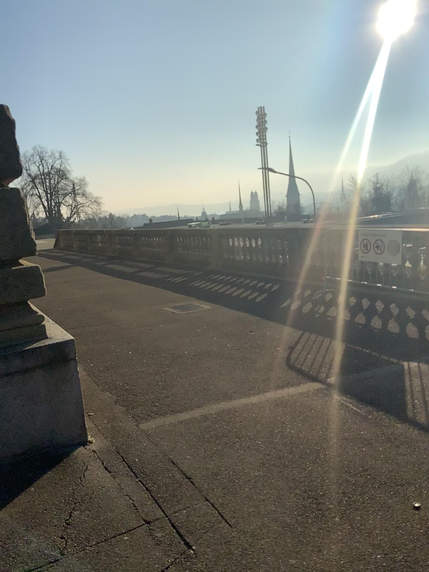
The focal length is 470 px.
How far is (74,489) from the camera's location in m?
2.63

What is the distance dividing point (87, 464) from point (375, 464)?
172 cm

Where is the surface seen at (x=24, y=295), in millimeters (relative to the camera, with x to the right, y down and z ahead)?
(-1216, 98, 3033)

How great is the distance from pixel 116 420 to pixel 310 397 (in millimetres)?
1483

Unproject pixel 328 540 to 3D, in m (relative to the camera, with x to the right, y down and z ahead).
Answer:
(0.52, 1.19, 2.14)

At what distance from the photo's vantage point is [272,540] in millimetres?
2150

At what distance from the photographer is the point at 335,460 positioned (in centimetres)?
278

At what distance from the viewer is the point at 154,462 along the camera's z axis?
9.36 feet

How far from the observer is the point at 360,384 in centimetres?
400

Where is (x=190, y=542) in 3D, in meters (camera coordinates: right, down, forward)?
(-0.11, 1.20, 2.15)

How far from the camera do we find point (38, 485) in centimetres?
268

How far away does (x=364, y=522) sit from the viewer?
224 cm

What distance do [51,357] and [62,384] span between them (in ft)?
0.66

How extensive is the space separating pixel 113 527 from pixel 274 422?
136 cm

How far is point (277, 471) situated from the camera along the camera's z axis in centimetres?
269

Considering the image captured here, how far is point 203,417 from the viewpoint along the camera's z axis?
341 centimetres
